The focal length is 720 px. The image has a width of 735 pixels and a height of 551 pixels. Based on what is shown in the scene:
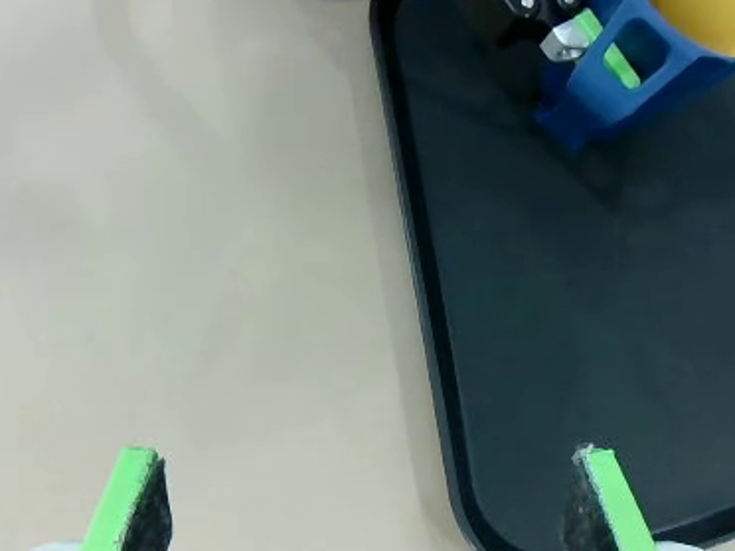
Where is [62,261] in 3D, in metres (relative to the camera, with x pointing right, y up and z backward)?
(-0.150, 0.006, -0.331)

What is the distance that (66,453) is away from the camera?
12.41 inches

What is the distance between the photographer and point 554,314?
0.344 metres

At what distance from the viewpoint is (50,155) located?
339mm

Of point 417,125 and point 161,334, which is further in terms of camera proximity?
point 417,125

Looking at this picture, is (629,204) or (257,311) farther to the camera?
(629,204)

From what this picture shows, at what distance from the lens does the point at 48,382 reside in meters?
0.320

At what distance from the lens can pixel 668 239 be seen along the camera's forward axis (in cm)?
35.7

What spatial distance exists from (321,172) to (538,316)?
0.421 feet

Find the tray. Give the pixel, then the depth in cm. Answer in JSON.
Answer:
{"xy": [643, 346], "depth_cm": 34.5}

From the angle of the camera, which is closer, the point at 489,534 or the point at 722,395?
the point at 489,534

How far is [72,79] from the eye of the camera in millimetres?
347

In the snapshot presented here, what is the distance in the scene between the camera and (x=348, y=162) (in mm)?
351

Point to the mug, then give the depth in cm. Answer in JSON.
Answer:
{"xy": [682, 0], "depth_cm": 29.0}

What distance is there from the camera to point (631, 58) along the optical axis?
10.34 inches

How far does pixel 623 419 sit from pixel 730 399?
6.6 cm

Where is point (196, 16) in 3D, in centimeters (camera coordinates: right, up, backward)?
(-9.2, 13.8, -35.8)

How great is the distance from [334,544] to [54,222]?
0.208 meters

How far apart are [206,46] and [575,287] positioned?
0.746 ft
